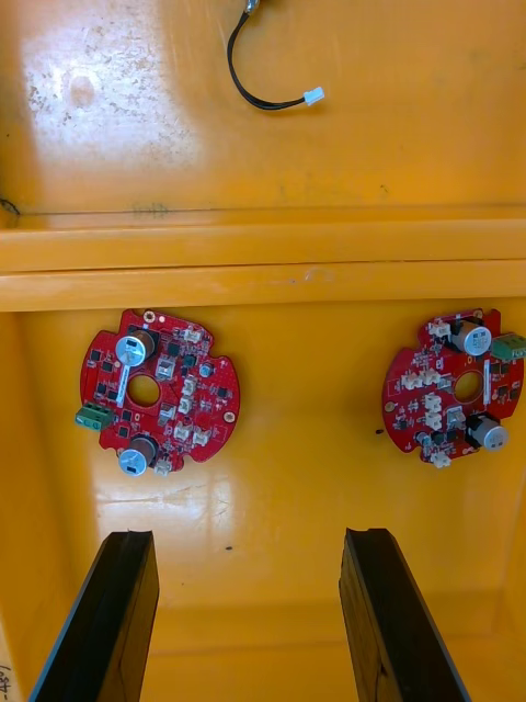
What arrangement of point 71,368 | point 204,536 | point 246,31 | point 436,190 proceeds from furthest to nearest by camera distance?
point 204,536 > point 71,368 > point 436,190 > point 246,31

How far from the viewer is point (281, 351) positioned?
0.801 feet

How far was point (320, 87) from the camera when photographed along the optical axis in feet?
0.675

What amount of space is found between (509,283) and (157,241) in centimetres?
13.9

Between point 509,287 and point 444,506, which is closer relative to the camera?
point 509,287

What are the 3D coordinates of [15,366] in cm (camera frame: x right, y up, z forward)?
(-12.7, -1.4, 23.0)

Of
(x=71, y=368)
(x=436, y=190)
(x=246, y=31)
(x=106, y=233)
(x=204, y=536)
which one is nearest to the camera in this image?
(x=106, y=233)

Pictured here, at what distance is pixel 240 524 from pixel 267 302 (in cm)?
17.5

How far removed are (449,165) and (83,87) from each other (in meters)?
0.184

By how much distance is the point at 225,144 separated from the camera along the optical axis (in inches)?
8.34

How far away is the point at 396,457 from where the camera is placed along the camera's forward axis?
0.269 metres

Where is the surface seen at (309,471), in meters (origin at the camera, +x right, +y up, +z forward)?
(0.036, -0.082, 0.269)

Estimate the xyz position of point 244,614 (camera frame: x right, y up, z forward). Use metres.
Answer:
(-0.005, -0.195, 0.304)

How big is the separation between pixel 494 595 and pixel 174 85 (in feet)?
1.267

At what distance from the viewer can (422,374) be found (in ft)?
0.778

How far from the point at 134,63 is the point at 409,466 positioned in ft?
0.886

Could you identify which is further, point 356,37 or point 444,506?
point 444,506

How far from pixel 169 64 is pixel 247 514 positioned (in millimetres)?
257

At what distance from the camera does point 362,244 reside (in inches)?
6.45

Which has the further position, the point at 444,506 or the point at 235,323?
the point at 444,506

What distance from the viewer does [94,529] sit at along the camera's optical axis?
0.907 ft

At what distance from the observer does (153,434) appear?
24.5 centimetres

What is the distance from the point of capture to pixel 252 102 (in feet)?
0.669
